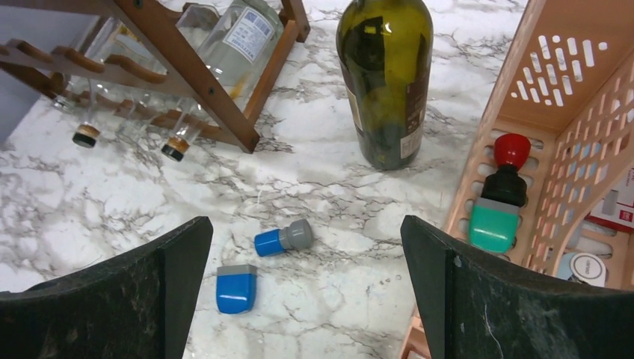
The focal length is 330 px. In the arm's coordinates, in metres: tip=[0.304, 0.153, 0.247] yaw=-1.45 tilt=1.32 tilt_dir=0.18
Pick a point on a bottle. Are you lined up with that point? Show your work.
Bottle: pixel (383, 30)
Spot straight below the gripper: (363, 288)
Offset right in the picture ≈ 0.046 m
Offset up in the picture ≈ 0.141 m
Picture right, in the arm's axes = (cos(yaw), sin(yaw)) = (cos(-1.45), sin(-1.45)) = (0.121, -0.993)
Picture up, in the arm's axes = (-sin(yaw), cos(yaw)) = (0.993, 0.121)
Move = offset right × picture right + offset up × picture up = 0.046 × (0.121, -0.993) + 0.141 × (0.993, 0.121) = (0.146, -0.029) m
New position = tip + move = (0.304, 0.153) + (0.146, -0.029) = (0.450, 0.124) m
Length of the move = √(0.146² + (-0.029)²) = 0.149 m
Lined up (within 0.02 m)? 0.149 ≥ 0.02, so no
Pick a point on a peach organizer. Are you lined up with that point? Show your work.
Peach organizer: pixel (562, 95)
Spot straight below the gripper: (363, 288)
Offset right in the picture ≈ 0.212 m
Offset up in the picture ≈ 0.162 m
Picture right, in the arm's axes = (cos(yaw), sin(yaw)) = (cos(-1.45), sin(-1.45)) = (0.121, -0.993)
Picture up, in the arm's axes = (-sin(yaw), cos(yaw)) = (0.993, 0.121)
Move = offset right × picture right + offset up × picture up = 0.212 × (0.121, -0.993) + 0.162 × (0.993, 0.121) = (0.187, -0.191) m
New position = tip + move = (0.304, 0.153) + (0.187, -0.191) = (0.491, -0.038) m
Length of the move = √(0.187² + (-0.191)²) = 0.267 m
Lined up (within 0.02 m)? 0.267 ≥ 0.02, so no
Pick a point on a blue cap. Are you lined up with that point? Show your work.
Blue cap: pixel (236, 280)
Spot straight below the gripper: (363, 288)
Offset right in the picture ≈ -0.139 m
Offset up in the picture ≈ 0.009 m
Picture right, in the arm's axes = (cos(yaw), sin(yaw)) = (cos(-1.45), sin(-1.45)) = (0.121, -0.993)
Picture up, in the arm's axes = (-sin(yaw), cos(yaw)) = (0.993, 0.121)
Move = offset right × picture right + offset up × picture up = -0.139 × (0.121, -0.993) + 0.009 × (0.993, 0.121) = (-0.008, 0.139) m
New position = tip + move = (0.304, 0.153) + (-0.008, 0.139) = (0.296, 0.292) m
Length of the move = √((-0.008)² + 0.139²) = 0.139 m
Lined up (within 0.02 m)? 0.139 ≥ 0.02, so no
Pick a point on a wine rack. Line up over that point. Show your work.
Wine rack: pixel (188, 81)
Spot straight below the gripper: (363, 288)
Offset right in the picture ≈ -0.144 m
Offset up in the picture ≈ 0.178 m
Picture right, in the arm's axes = (cos(yaw), sin(yaw)) = (cos(-1.45), sin(-1.45)) = (0.121, -0.993)
Picture up, in the arm's axes = (-sin(yaw), cos(yaw)) = (0.993, 0.121)
Move = offset right × picture right + offset up × picture up = -0.144 × (0.121, -0.993) + 0.178 × (0.993, 0.121) = (0.159, 0.165) m
New position = tip + move = (0.304, 0.153) + (0.159, 0.165) = (0.463, 0.318) m
Length of the move = √(0.159² + 0.165²) = 0.229 m
Lined up before the move (within 0.02 m)? 0.229 ≥ 0.02, so no
